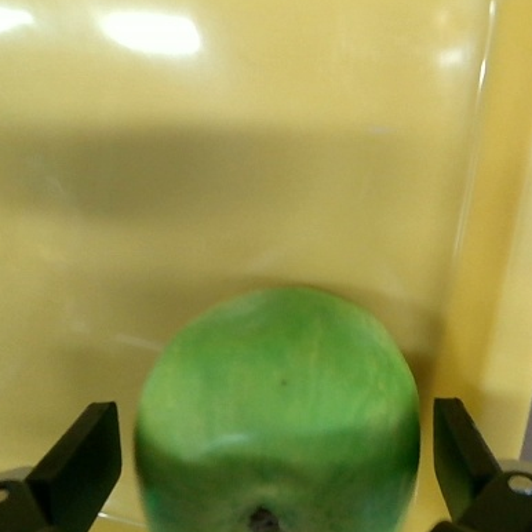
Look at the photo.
Give me the fingertip distance to the green apple.

48 millimetres.

